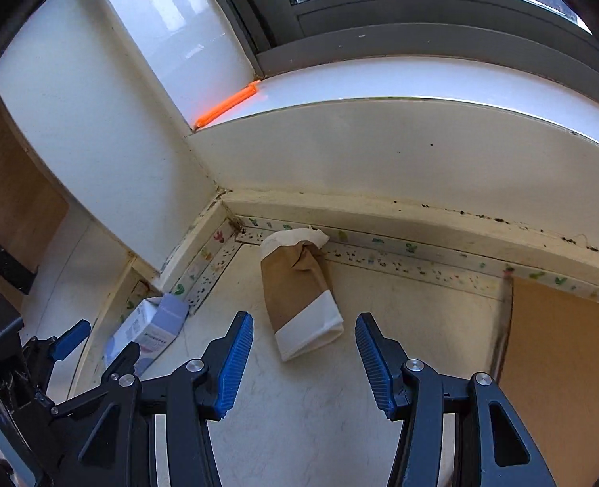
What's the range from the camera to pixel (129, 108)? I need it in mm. It's about 134 mm away.
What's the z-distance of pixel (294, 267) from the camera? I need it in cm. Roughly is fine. 17 cm, roughly.
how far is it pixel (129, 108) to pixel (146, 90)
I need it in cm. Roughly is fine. The distance is about 2 cm.
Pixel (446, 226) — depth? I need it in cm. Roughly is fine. 14 cm.
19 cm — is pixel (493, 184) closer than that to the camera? Yes.
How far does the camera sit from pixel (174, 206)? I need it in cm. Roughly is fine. About 19 cm.
